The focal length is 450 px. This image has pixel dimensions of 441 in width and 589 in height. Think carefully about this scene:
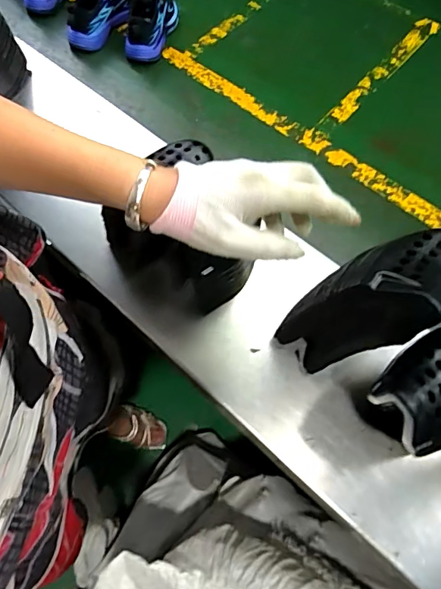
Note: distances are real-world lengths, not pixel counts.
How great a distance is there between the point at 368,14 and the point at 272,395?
790 mm

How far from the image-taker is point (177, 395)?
1.210 meters

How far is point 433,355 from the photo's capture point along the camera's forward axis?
39.4 cm

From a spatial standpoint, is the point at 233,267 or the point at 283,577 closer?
the point at 233,267

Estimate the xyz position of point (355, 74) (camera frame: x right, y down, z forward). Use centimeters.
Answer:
(24.7, -40.6, 76.9)

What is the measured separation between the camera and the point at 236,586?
60.1cm

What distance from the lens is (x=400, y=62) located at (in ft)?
2.638

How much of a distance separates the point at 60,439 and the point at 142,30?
63.7 centimetres

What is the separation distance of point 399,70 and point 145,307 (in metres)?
0.648

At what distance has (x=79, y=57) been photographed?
0.770 metres

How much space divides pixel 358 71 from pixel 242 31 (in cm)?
24.2

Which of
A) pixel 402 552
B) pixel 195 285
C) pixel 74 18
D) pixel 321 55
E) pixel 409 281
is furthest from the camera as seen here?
pixel 321 55

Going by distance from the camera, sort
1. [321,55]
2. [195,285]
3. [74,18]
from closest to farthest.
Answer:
[195,285] → [74,18] → [321,55]

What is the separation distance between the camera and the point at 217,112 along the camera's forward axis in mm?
748

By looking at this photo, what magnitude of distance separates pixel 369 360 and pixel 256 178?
1.043ft

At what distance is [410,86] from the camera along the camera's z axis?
2.570 ft

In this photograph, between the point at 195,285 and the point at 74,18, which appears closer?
the point at 195,285

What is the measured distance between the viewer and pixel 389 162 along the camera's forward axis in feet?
2.359

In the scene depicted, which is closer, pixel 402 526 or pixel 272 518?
pixel 402 526

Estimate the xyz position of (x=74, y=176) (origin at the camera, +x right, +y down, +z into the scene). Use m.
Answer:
(-0.111, -0.091, 0.322)

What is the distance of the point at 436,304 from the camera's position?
366 millimetres

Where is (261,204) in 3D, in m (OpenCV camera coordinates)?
(0.029, -0.068, 0.318)

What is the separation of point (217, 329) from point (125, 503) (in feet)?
2.302
